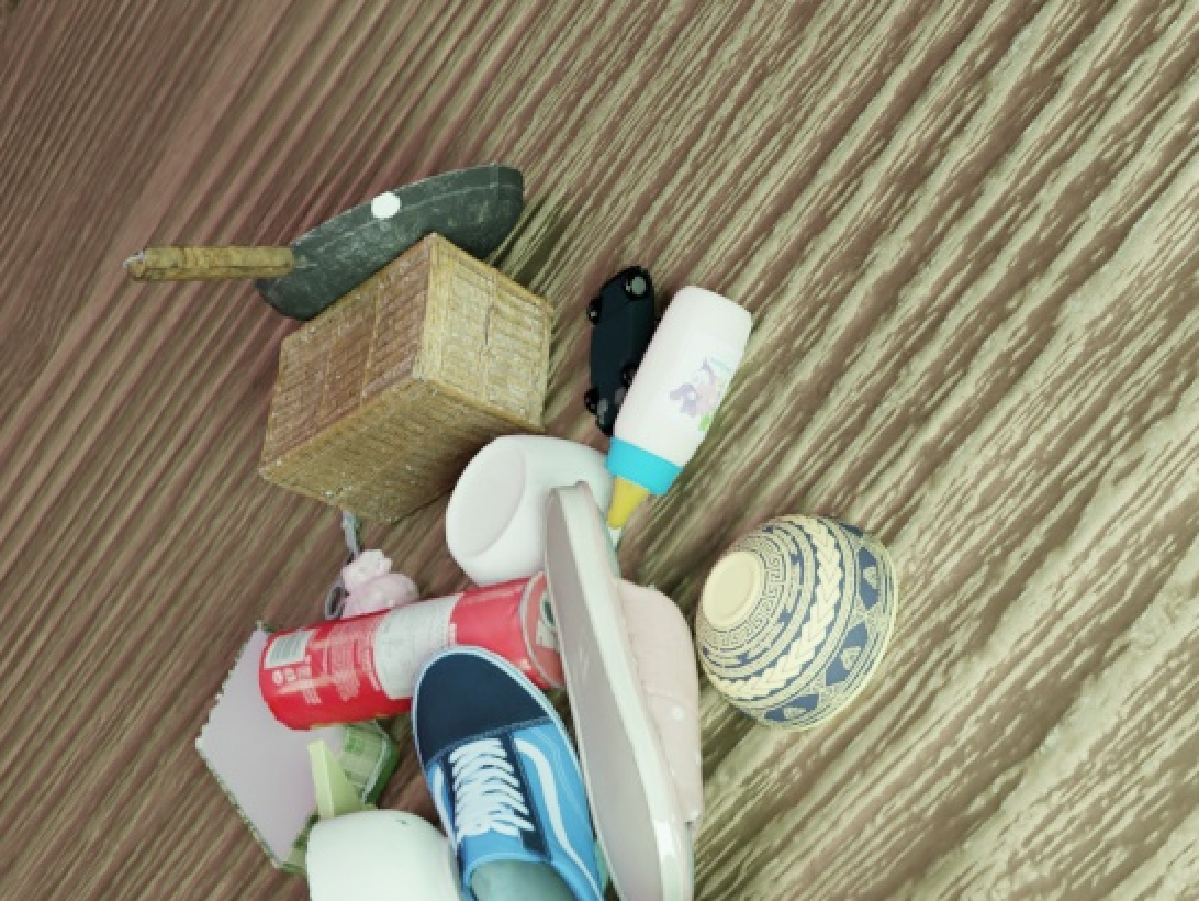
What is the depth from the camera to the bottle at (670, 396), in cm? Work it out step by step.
Opposite edges: (729, 299), (611, 537)
Real span across the line of sight ≈ 15.5 cm
Apparent span = √((729 - 611)² + (537 - 299)²) = 266 px
Focal length ≈ 2020 px
Distance = focal length · real span / apparent span = 2020 · 15.5 / 266 = 117.7 cm
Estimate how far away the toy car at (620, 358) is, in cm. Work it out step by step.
Opposite edges: (645, 267), (586, 408)
Real span across the line of sight ≈ 9.4 cm
Apparent span = √((645 - 586)² + (408 - 267)²) = 153 px
Distance = focal length · real span / apparent span = 2020 · 9.4 / 153 = 124.1 cm
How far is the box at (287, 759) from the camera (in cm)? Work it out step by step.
Opposite edges: (224, 683), (373, 807)
Real span across the line of sight ≈ 13.6 cm
Apparent span = √((373 - 224)² + (807 - 683)²) = 194 px
Distance = focal length · real span / apparent span = 2020 · 13.6 / 194 = 141.6 cm
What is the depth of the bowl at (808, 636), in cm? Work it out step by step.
Opposite edges: (796, 514), (796, 730)
Real span across the line of sight ≈ 11.0 cm
Apparent span = 730 - 514 = 216 px
Distance = focal length · real span / apparent span = 2020 · 11.0 / 216 = 102.9 cm
